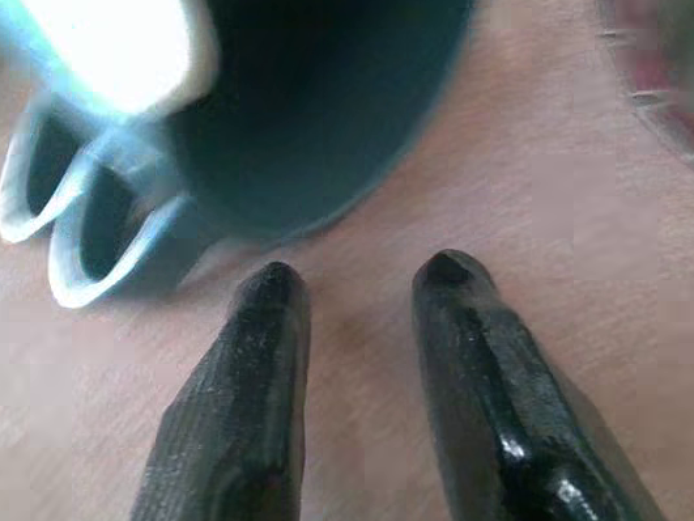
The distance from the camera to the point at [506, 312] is 3.2 inches.
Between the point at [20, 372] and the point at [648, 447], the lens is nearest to the point at [648, 447].
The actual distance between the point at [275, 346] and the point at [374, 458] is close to 1.3 inches.
